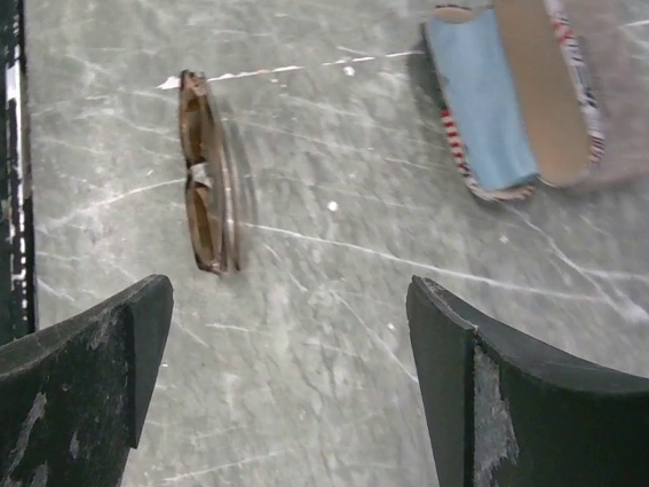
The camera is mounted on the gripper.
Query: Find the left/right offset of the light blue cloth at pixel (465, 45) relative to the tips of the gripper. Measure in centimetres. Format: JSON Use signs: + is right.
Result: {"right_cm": 12.7}
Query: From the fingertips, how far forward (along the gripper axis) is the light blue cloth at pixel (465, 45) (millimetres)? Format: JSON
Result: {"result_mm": 275}
